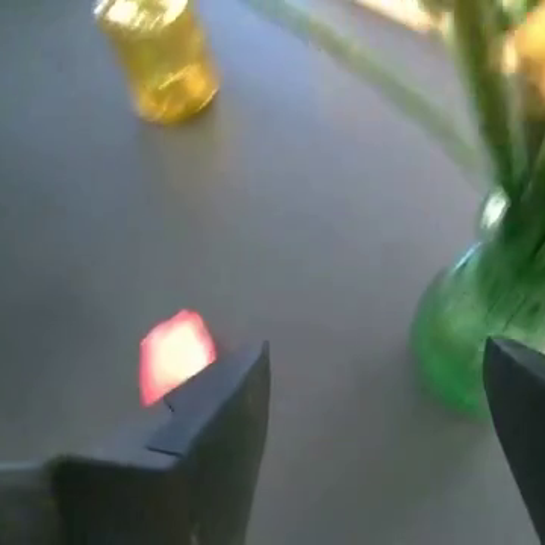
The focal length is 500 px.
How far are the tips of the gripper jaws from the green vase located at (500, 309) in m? 0.093 metres
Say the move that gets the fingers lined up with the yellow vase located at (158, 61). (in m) Left: 0.132 metres, up: 0.072 metres
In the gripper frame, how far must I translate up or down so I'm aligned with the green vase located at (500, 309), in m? Down: 0.023 metres
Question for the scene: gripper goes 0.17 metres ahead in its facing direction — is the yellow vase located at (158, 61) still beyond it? Yes
